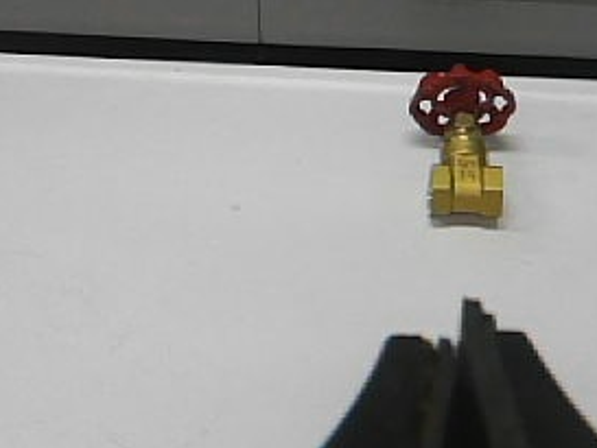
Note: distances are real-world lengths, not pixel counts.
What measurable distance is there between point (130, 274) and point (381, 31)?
0.203 m

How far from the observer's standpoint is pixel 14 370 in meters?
0.443

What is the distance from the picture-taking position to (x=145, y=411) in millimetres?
425

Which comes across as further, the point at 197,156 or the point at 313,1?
the point at 313,1

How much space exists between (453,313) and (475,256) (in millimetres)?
36

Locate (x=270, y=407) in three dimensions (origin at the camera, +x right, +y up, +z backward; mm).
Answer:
(-10, -71, -425)

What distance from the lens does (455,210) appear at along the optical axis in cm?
49.5

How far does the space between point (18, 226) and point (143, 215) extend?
53 millimetres

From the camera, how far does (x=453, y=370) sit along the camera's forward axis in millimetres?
117

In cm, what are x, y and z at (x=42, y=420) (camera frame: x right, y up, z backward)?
(-9.3, -7.2, -42.5)

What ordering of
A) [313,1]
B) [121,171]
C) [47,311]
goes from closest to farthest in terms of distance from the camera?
1. [47,311]
2. [121,171]
3. [313,1]

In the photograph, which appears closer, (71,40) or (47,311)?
(47,311)

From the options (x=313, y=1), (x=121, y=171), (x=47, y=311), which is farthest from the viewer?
(x=313, y=1)

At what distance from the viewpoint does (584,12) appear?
0.566m

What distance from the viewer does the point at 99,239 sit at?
49.5 cm

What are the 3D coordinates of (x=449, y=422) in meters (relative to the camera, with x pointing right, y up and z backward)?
(0.015, -0.020, -0.108)

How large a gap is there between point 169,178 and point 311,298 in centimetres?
10.5

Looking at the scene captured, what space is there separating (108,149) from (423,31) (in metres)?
0.179

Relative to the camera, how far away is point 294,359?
442 mm

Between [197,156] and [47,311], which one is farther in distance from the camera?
[197,156]

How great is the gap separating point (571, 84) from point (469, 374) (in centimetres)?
49.1

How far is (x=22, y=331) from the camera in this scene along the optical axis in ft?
1.501

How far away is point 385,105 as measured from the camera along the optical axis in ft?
1.859
